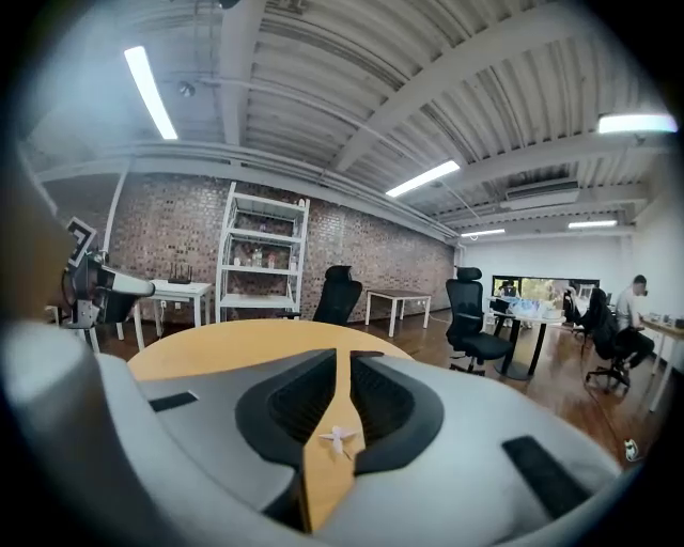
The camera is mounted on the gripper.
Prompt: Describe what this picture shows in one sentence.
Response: A fisheye view past a gripper's grey and black jaws shows a small white cross-shaped object on a wooden surface, in a workspace with desks, black office chairs and a seated person.

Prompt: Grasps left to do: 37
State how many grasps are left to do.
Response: There are 37 grasps left to do.

Prompt: Depth estimate for the spot at (244, 134), please. [m] Leave out the unit.
Response: 1.51

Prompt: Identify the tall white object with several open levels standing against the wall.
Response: It is a shelving unit.

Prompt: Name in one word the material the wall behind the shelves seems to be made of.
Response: Brick

Prompt: Give me the range from the camera to the table seen at (235, 343). [m] Leave out the unit.
Response: 0.51

